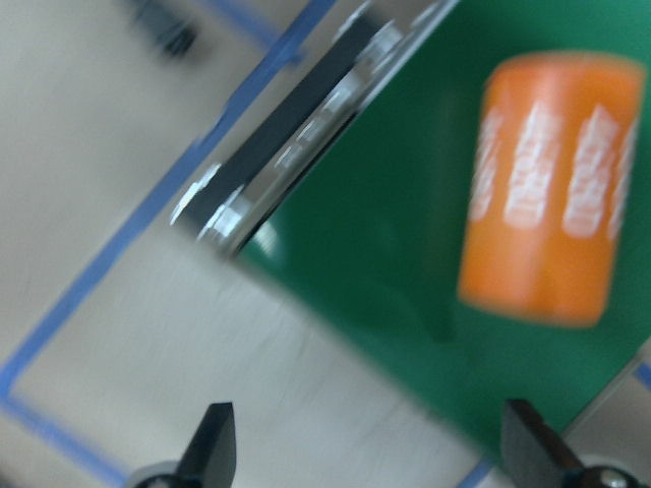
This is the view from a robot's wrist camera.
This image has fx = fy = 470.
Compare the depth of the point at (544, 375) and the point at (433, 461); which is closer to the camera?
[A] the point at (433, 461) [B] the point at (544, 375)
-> B
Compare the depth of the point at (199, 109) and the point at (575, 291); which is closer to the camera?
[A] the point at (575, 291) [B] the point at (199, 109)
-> A
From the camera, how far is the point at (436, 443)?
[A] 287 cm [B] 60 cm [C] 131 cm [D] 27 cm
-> D
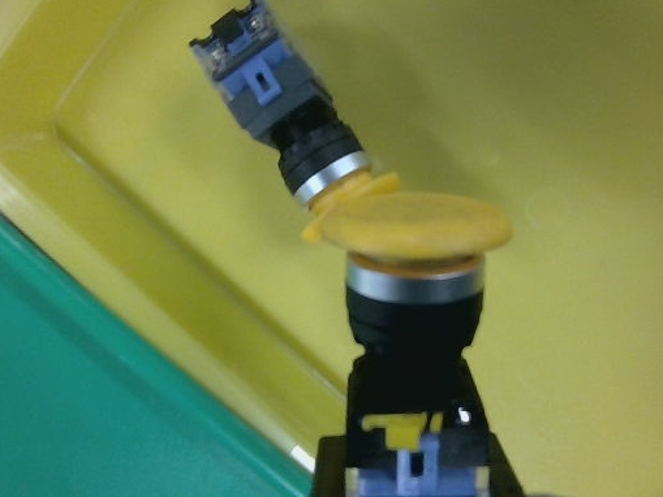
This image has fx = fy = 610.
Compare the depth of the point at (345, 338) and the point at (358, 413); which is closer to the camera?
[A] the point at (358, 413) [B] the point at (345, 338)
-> A
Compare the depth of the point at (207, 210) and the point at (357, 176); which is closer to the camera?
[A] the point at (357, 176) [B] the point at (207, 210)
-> A
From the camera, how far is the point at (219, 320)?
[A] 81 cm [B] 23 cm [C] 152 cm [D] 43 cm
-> B
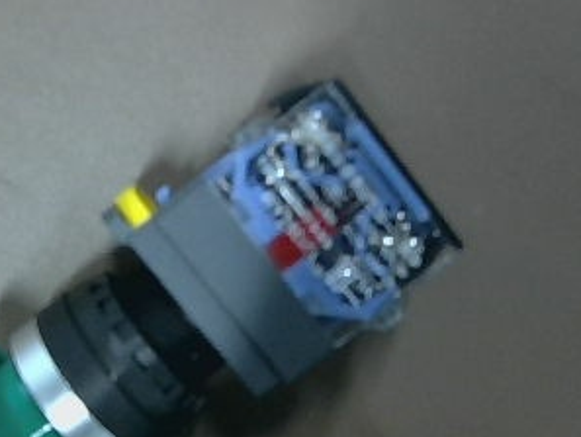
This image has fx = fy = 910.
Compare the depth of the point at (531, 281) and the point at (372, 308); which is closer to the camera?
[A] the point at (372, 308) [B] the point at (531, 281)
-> A
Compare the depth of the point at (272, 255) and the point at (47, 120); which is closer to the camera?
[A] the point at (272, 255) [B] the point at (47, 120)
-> A
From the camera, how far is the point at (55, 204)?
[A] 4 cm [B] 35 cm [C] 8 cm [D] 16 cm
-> D
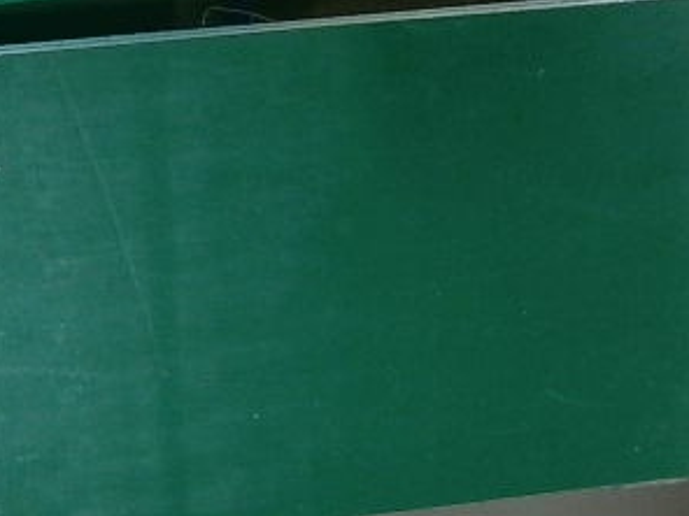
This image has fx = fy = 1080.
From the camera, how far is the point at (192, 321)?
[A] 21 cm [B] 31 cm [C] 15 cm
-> B
